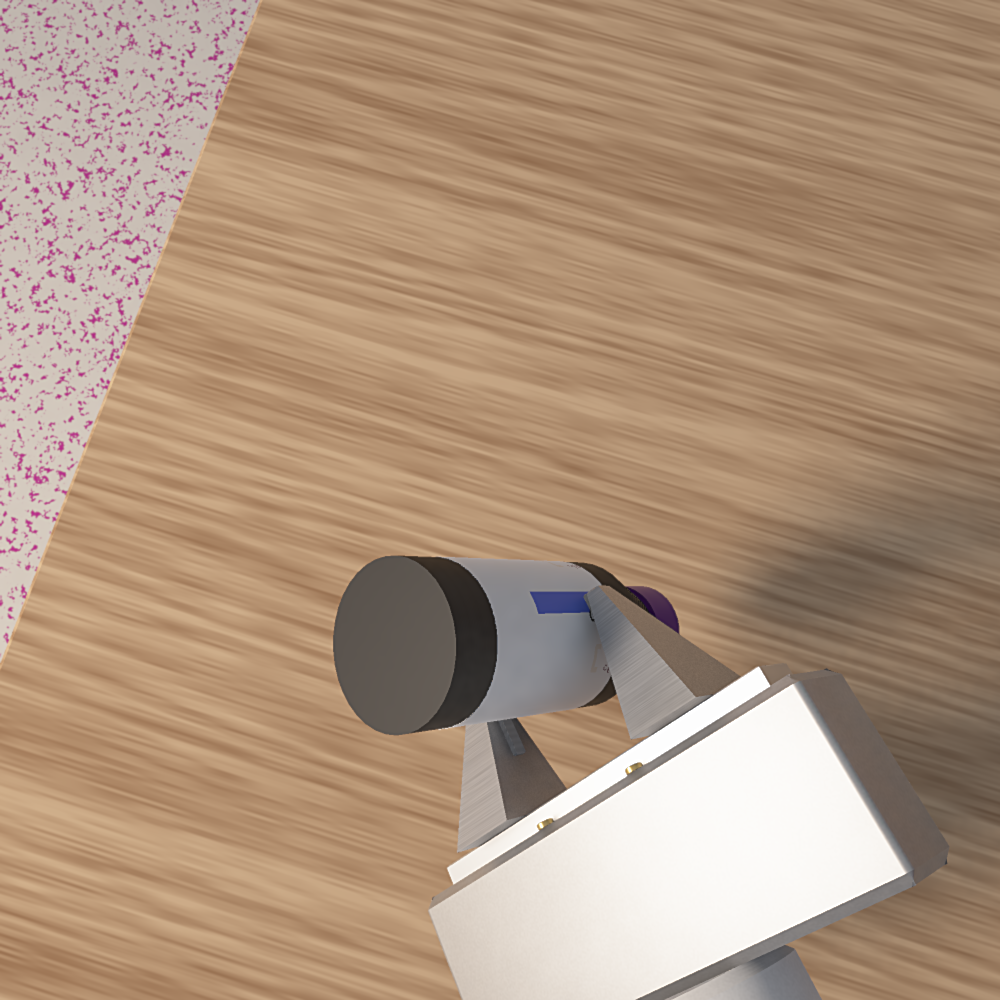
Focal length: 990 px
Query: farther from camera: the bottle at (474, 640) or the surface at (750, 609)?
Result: The surface at (750, 609).
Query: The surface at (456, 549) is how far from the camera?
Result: 37.6 centimetres.
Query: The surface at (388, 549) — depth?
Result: 37.6 centimetres.
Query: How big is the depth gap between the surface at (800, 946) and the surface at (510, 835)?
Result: 7.2 centimetres.
